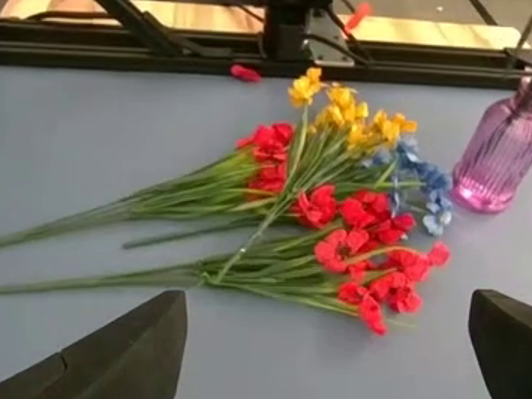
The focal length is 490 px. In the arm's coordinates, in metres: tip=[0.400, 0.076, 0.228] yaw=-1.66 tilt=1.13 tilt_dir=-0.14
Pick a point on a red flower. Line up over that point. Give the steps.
Red flower: pixel (315, 206)
Spot straight below the gripper: below the image
Gap right in the image ≈ 0.023 m
Gap up in the image ≈ 0.242 m
Image right, in the arm's axes = (cos(yaw), sin(yaw)) = (cos(-1.66), sin(-1.66)) = (-0.089, -0.996)
Image up, in the arm's axes = (-sin(yaw), cos(yaw)) = (0.996, -0.089)
Move = gap right × image right + gap up × image up = 0.023 × (-0.089, -0.996) + 0.242 × (0.996, -0.089) = (0.239, -0.044) m
New position = tip + move = (0.400, 0.076) + (0.239, -0.044) = (0.639, 0.032) m
Distance to move = √(0.239² + (-0.044)²) = 0.243 m
Lined up before the move (within 0.02 m)? 0.243 ≥ 0.02, so no
